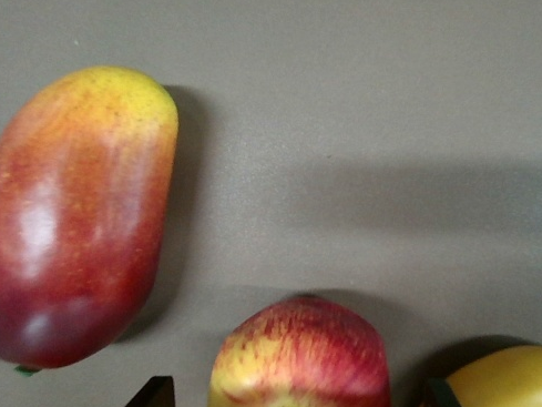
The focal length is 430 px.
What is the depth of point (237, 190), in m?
0.190
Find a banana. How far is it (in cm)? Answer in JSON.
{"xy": [533, 393], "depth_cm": 15.8}
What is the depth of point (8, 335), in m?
0.151
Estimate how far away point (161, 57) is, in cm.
18.6
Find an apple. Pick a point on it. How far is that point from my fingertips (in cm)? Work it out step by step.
Where the fingertips would meet: pixel (299, 402), depth ≈ 16.4 cm
Apple: pixel (298, 406), depth ≈ 13.2 cm
Forward = object depth − fingertip depth = 13.2 − 16.4 = -3.2 cm
Right of the fingertips ≈ 0.2 cm
Down from the fingertips ≈ -1.1 cm
Straight-line distance = √(forward² + right² + down²) = √((-3.2)² + 0.2² + (-1.1)²) = 3.4 cm
